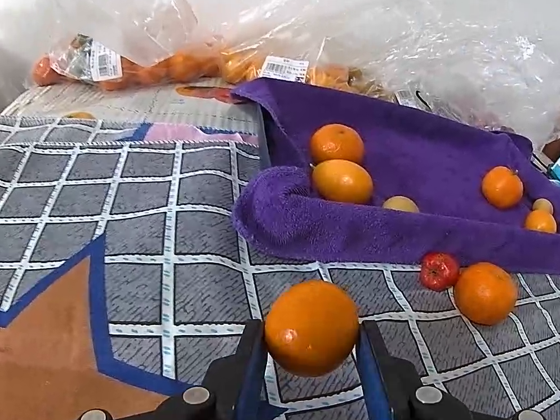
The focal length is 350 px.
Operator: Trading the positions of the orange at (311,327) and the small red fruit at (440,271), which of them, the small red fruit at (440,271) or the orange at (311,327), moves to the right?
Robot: the orange
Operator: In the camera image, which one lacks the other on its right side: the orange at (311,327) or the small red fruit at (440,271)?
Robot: the small red fruit
